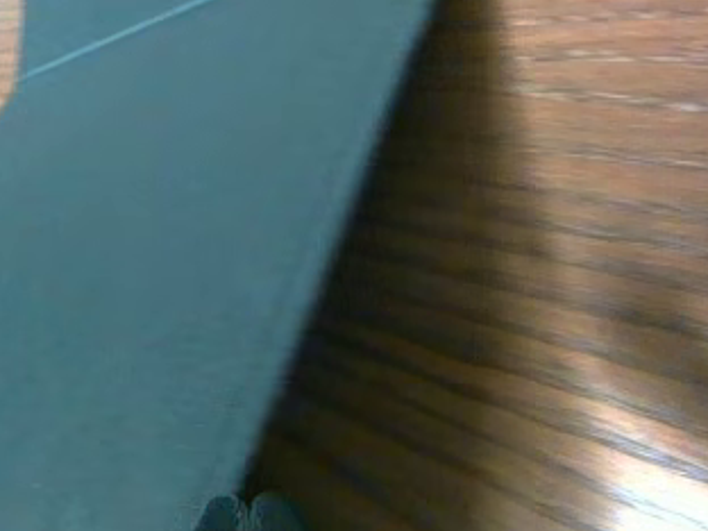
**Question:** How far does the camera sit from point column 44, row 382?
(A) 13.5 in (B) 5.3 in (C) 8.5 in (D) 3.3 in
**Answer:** (B) 5.3 in

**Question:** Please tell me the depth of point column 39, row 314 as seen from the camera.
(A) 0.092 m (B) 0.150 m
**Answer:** (B) 0.150 m

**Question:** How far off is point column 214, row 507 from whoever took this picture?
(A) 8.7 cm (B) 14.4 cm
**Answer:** (A) 8.7 cm

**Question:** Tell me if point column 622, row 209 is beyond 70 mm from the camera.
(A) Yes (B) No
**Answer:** (A) Yes

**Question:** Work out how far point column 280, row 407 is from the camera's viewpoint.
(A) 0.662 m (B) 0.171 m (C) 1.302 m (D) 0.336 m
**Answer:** (B) 0.171 m

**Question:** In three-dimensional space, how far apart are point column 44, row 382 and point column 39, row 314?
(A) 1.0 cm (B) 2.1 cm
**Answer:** (B) 2.1 cm

